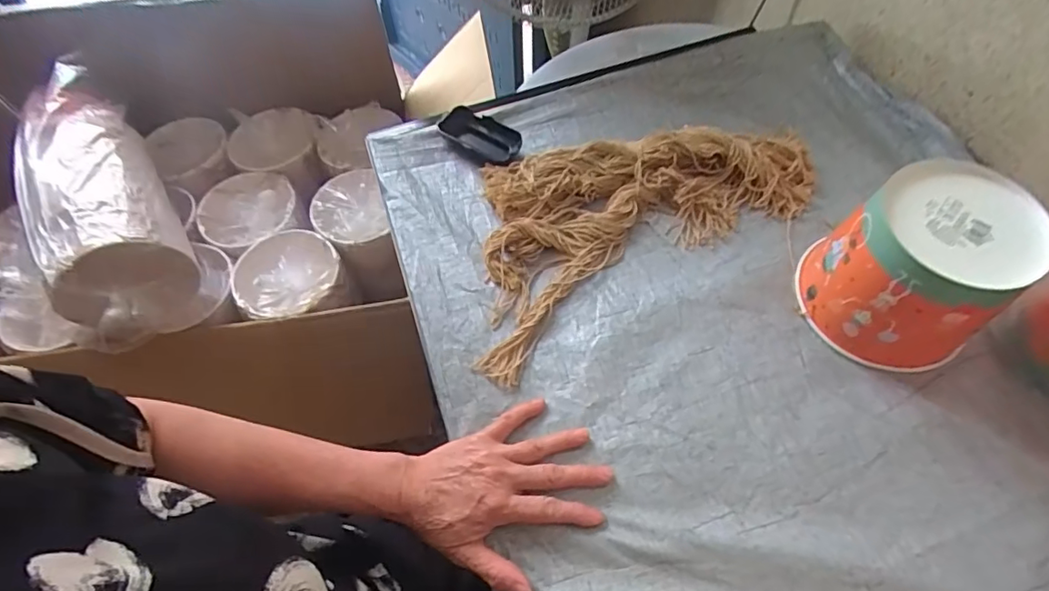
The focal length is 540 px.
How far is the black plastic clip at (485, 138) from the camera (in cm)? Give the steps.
Edges: (445, 116), (518, 155)
Physical size ≈ 10.7 cm
Size in the image = √((518 − 445)² + (155 − 116)²) = 83 px
Distance from the camera = focal length × physical size / size in the image = 540 × 10.7 / 83 = 69.6 cm
